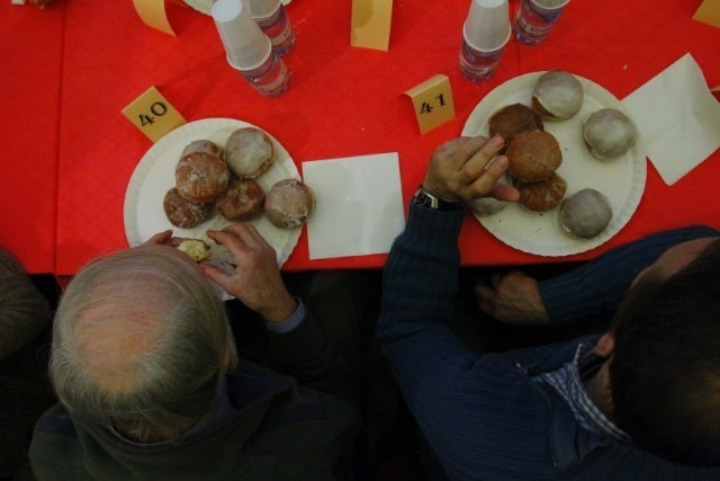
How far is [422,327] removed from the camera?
979mm

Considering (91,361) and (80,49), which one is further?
(80,49)

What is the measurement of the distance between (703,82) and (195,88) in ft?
3.14

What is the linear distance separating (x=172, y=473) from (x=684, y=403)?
61cm

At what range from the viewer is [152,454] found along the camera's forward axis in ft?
2.30

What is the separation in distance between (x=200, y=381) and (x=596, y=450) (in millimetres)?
519

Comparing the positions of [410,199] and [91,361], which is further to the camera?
[410,199]

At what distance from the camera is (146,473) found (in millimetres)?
724

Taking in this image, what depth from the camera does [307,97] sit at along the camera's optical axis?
1.08 m

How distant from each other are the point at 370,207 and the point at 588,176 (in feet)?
1.32

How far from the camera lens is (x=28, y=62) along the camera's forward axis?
1.13m

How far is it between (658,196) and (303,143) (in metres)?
0.66

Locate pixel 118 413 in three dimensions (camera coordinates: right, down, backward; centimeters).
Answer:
(-30, 21, -68)

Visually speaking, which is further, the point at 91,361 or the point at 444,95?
the point at 444,95

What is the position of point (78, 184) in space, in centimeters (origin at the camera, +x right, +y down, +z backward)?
(-55, -11, -108)

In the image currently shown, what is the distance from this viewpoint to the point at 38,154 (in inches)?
43.3

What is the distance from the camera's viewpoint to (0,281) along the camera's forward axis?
3.31 feet

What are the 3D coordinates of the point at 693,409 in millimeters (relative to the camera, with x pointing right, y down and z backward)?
(325, 164, -539)

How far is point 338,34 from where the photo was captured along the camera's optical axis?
3.58 feet

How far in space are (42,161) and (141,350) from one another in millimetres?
641

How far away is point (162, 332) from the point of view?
668mm
